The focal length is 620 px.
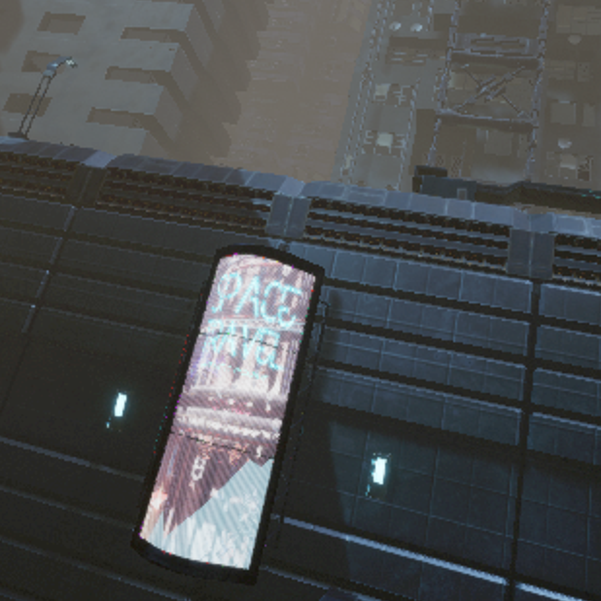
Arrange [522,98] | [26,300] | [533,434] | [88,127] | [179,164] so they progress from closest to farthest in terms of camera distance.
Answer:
[533,434] → [26,300] → [179,164] → [522,98] → [88,127]

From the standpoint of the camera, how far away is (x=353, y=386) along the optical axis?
47.2ft

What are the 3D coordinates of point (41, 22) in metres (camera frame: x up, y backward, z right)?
(17.94, -37.45, -16.72)

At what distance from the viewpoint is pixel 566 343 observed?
13.9m

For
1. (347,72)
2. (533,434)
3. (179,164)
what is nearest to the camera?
(533,434)

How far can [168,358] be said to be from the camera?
1526 cm

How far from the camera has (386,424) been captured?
563 inches

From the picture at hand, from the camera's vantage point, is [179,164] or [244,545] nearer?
[244,545]

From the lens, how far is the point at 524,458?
13.8m

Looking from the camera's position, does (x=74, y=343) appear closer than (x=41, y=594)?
No

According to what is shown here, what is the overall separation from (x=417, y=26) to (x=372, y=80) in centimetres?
447

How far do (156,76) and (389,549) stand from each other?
30.6 m

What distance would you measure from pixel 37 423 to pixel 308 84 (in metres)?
62.6

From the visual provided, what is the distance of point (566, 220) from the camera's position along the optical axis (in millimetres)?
15303

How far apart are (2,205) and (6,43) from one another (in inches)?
1044

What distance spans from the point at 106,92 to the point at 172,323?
2484 cm

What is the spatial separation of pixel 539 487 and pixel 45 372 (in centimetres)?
1160

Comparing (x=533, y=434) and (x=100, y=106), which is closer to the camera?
(x=533, y=434)

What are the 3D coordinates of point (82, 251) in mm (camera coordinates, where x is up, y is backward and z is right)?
(1376, -16383, -5766)

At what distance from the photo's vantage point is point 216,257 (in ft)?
50.0

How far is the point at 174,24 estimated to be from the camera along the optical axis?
117ft

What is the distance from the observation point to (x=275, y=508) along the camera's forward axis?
14.5m

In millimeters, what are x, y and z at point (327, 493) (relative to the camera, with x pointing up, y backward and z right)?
(-3939, -14154, 560)
